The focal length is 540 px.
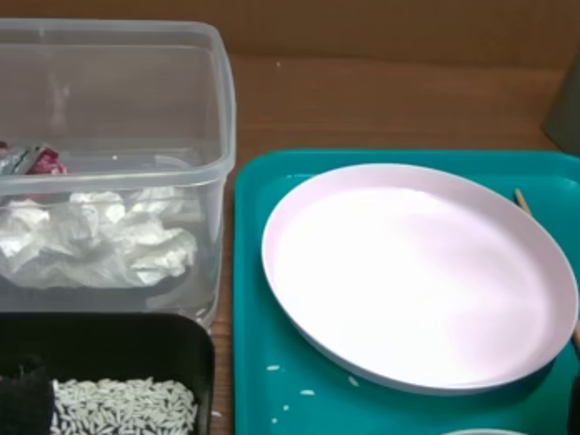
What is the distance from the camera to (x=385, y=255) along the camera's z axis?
0.344 meters

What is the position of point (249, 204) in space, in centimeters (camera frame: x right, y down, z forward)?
(-2.8, -0.9, 37.6)

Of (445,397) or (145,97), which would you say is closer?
(445,397)

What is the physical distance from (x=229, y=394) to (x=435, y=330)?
11.7cm

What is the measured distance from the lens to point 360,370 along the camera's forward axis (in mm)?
266

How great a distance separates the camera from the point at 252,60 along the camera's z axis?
580 millimetres

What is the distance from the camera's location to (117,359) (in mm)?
258

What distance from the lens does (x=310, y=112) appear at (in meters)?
0.499

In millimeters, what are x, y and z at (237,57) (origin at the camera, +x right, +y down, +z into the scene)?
(-56, -174, 585)

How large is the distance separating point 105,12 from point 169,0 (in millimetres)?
68

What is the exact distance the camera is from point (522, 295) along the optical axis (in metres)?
0.322

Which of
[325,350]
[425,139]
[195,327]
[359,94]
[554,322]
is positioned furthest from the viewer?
[359,94]

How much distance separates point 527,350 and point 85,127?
328mm

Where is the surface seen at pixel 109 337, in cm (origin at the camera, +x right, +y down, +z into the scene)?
(-8.2, 5.4, 25.1)

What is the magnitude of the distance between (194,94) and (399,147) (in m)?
0.180

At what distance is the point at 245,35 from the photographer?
0.586 m

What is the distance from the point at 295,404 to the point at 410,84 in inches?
15.59

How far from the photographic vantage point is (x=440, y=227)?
0.368m

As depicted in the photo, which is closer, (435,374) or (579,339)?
(435,374)

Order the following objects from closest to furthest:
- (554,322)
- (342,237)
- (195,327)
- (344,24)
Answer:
(195,327) < (554,322) < (342,237) < (344,24)

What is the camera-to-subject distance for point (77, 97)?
384 mm

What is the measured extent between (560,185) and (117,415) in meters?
0.361

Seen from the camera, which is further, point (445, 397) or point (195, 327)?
point (445, 397)
